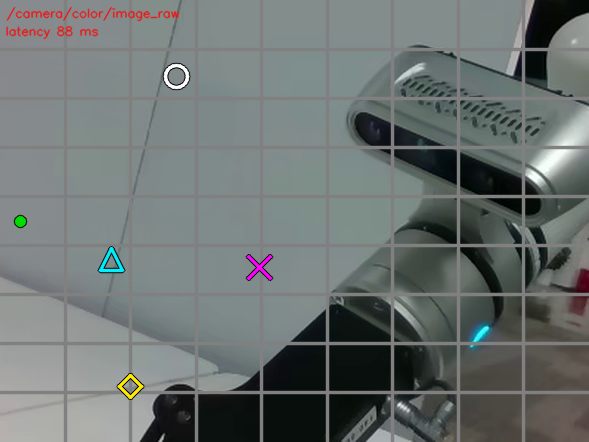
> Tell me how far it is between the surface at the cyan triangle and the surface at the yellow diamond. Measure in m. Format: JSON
{"answer_m": 0.281}
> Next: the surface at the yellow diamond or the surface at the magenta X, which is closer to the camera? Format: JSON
{"answer": "surface at the yellow diamond"}
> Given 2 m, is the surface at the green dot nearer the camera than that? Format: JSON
{"answer": true}
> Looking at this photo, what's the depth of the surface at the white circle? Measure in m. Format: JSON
{"answer_m": 1.020}
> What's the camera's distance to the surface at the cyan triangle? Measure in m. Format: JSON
{"answer_m": 1.045}
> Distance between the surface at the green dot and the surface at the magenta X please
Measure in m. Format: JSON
{"answer_m": 0.338}
